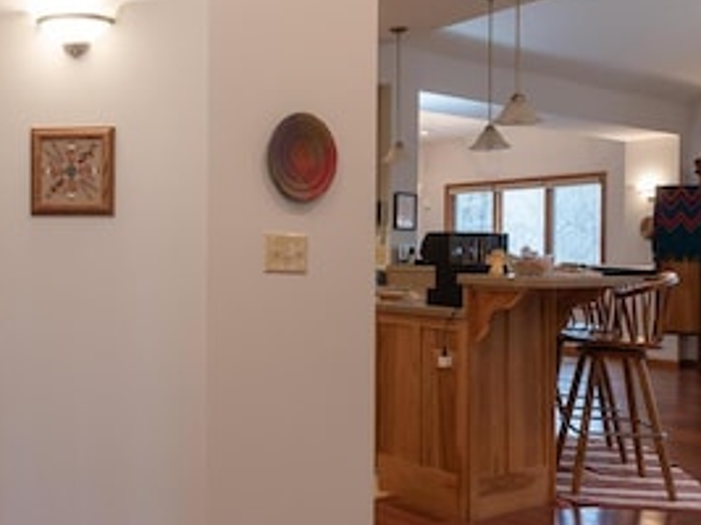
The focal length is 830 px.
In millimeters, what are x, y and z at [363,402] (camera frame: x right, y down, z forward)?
(29, 462, 2791)

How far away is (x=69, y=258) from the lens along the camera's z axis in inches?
94.2

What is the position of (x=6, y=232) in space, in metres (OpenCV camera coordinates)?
(-1.04, -0.09, 2.39)

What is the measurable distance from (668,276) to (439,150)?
839cm

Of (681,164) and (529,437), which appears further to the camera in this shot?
(681,164)

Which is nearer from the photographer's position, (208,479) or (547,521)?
(208,479)

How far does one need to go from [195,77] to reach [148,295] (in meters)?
0.65

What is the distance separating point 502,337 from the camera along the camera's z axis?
3741 millimetres

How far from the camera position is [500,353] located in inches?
147

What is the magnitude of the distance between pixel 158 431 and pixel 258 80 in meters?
1.08

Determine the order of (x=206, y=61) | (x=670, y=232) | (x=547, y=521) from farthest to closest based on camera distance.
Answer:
(x=670, y=232)
(x=547, y=521)
(x=206, y=61)

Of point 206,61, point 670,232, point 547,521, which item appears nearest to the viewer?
point 206,61

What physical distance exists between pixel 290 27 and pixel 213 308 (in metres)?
0.90

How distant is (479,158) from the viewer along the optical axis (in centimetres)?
1172

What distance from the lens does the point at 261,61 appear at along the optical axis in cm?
248

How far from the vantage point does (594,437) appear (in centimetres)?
522

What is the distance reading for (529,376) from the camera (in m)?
3.85

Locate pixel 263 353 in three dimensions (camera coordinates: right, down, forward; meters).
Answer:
(-0.27, 0.27, 2.50)

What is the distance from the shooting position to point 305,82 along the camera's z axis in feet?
8.51

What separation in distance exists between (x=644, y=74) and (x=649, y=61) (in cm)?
29

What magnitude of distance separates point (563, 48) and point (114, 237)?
20.1 ft

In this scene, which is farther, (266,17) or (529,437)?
(529,437)

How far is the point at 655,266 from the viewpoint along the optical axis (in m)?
9.44
